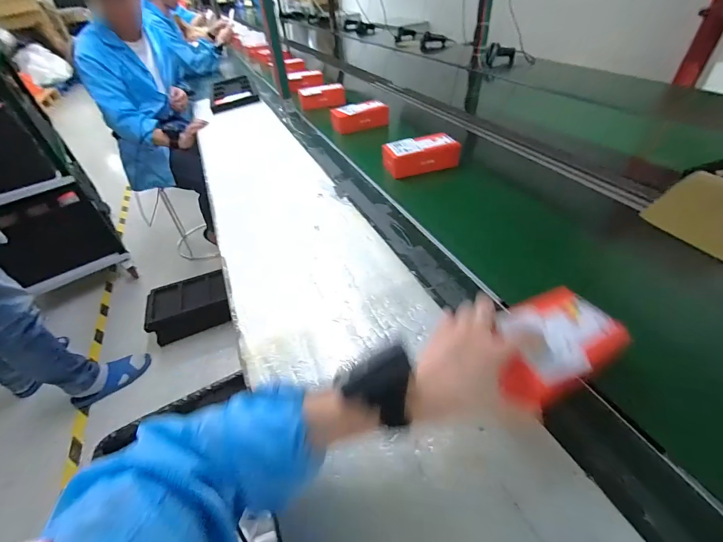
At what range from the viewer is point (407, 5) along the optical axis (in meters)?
2.136

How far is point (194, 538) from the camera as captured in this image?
22.3 centimetres

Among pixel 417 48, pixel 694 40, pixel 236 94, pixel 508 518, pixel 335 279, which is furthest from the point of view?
pixel 417 48

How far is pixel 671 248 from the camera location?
0.669 meters

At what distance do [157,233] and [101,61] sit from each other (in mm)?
802

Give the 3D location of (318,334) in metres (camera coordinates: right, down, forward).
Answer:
(-0.067, 0.099, 0.514)

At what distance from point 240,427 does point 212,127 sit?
4.326 feet

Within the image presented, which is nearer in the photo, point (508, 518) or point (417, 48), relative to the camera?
point (508, 518)

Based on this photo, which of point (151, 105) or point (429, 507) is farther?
point (151, 105)

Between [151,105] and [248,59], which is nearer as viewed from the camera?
[151,105]

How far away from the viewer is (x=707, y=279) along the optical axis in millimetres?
594

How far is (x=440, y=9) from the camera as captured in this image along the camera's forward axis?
2010mm

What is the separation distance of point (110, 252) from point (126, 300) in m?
0.265

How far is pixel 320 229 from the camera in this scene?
2.331 ft

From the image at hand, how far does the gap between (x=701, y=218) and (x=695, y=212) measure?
0.060 ft

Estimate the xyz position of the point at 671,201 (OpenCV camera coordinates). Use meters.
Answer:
(0.699, -0.157, 0.748)

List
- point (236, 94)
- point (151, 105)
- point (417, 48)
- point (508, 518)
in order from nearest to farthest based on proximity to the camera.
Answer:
point (508, 518) → point (151, 105) → point (236, 94) → point (417, 48)

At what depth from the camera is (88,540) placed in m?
0.175

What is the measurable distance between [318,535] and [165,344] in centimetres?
130.8

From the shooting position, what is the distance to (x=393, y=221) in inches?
27.83

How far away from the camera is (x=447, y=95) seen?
2268mm

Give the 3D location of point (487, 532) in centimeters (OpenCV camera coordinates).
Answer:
(12.1, 25.2, 32.0)

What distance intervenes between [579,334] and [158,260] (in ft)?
6.332
